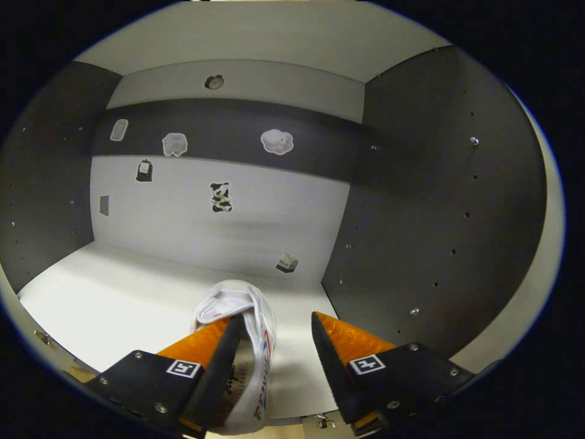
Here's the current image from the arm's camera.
What's the as-the-crow-flies distance from the shelf @ (124, 299) to the surface at (419, 191)?
(A) 0.268 meters (B) 0.390 meters (C) 0.567 meters
Answer: (B) 0.390 meters
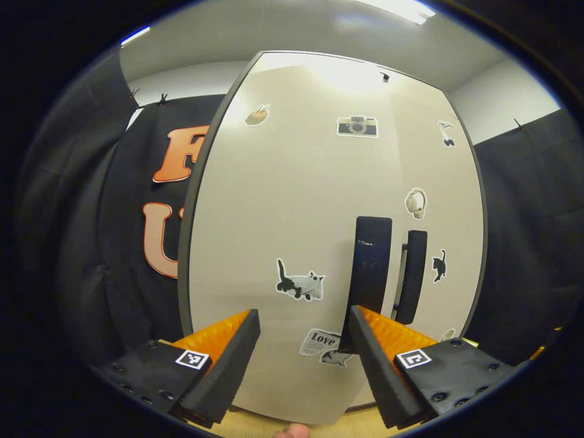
What's the as-the-crow-flies distance from the surface at (219, 180) to the surface at (277, 184)?
(A) 0.080 meters (B) 0.127 meters
Answer: (A) 0.080 meters
